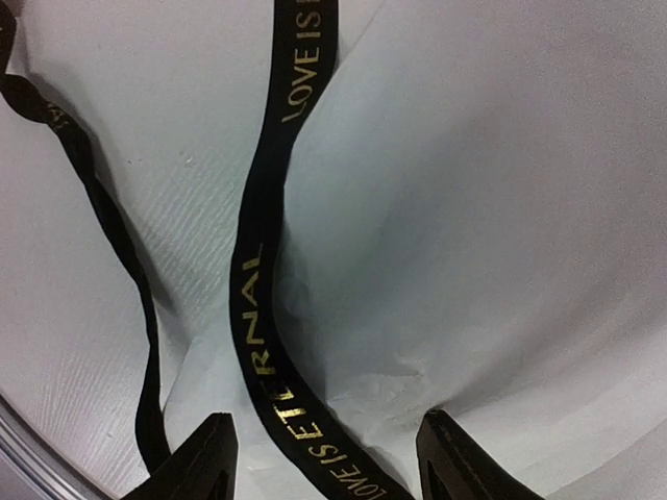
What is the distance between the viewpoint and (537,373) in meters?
0.134

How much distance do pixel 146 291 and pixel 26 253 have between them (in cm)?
9.7

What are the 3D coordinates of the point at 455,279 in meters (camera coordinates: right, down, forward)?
(0.048, 0.011, 0.128)

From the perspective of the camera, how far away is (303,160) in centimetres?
12.4

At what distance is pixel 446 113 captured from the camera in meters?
0.120

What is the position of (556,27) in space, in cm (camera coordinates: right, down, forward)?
(9.3, -9.0, 10.5)

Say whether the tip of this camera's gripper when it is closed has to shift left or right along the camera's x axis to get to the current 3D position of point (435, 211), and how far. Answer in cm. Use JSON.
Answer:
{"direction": "right", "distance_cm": 3.7}

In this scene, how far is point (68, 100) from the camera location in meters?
0.137

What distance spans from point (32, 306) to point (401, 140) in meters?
0.229

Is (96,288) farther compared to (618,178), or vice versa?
(96,288)

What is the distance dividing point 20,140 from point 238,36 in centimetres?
14.1

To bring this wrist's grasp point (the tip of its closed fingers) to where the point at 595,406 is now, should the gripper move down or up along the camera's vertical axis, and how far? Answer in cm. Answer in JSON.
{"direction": "down", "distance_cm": 2.9}

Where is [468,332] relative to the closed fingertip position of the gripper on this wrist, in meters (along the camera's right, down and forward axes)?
(0.053, -0.019, 0.036)

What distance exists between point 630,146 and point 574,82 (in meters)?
0.038

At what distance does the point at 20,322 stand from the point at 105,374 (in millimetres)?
81

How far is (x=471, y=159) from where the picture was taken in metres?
0.122

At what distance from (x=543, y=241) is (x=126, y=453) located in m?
0.273

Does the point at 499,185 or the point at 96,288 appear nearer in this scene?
the point at 499,185

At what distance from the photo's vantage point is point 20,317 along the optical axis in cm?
17.7

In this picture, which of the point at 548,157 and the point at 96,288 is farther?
the point at 96,288

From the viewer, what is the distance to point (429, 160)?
0.403 ft

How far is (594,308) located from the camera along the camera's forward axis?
129 millimetres

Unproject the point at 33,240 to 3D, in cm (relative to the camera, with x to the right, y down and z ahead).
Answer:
(-16.8, -0.6, 15.9)

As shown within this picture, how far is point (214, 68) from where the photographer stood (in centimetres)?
12.7

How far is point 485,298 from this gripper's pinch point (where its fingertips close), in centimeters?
7.6
